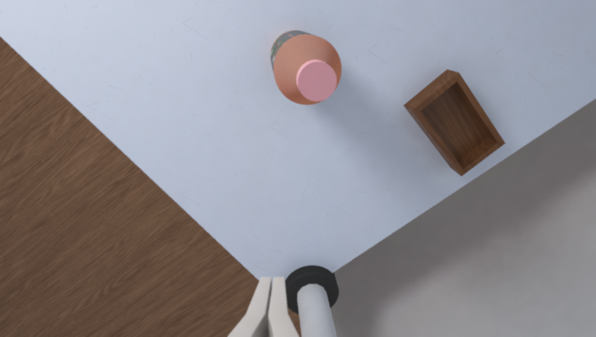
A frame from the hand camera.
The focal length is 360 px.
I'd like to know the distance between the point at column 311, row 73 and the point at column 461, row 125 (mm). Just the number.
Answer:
320
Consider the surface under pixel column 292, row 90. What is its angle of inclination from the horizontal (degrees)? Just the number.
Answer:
65
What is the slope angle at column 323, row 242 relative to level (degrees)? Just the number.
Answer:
0
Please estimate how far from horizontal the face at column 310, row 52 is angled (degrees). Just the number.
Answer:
65
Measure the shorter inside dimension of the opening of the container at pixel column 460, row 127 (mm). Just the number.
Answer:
57
